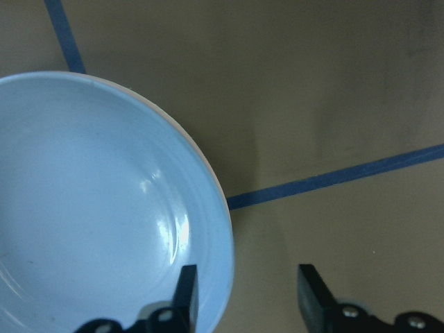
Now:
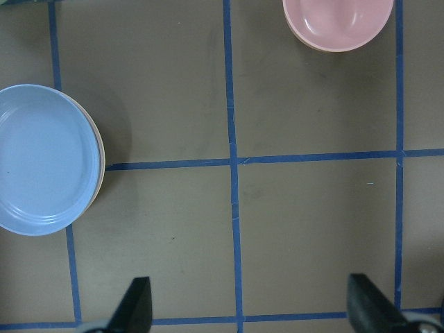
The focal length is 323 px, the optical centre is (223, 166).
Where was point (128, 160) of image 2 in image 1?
[257, 185]
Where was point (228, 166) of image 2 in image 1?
out of view
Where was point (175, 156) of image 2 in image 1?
[352, 157]
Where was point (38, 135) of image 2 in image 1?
[66, 176]
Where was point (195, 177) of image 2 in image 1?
[399, 190]
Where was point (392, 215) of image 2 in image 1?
out of view
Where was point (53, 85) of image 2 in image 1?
[64, 63]
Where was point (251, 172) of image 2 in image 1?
out of view
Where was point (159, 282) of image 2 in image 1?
out of view
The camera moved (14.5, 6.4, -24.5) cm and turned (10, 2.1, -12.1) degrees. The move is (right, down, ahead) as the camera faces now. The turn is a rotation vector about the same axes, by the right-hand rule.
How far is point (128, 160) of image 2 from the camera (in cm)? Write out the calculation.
Same point in image 1: (257, 185)
Lens distortion: small
Without the rotation = (257, 185) rotated by (-10, -2.1, 12.1) degrees = (235, 248)
Disparity in x = 235 - 128 = 107 px
Pixels from centre = 235 - 223 = 12 px
Depth = (focal length * move right - pixels from centre * move ahead) / disparity = (323 * 14.5 - 12 * (-24.5)) / 107 = (4683.5 - (-294)) / 107 = 4977.5 / 107 = 46.5 cm
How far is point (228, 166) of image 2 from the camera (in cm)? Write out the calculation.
Same point in image 1: out of view, so can't triangulate
Depth by eye ~ 46.5 cm
